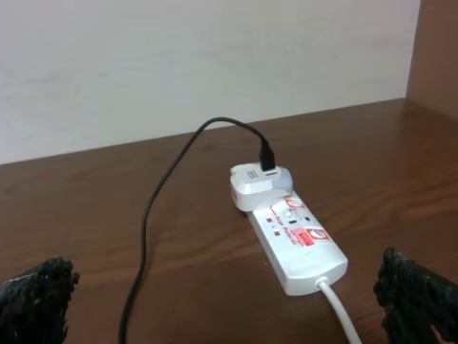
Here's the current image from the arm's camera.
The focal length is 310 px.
Q: With the gripper opened to 3 centimetres, will the power strip @ (308, 259) fit between the fingers?
A: No.
Q: Report the depth value at the power strip @ (308, 259).
A: Around 28.1 centimetres.
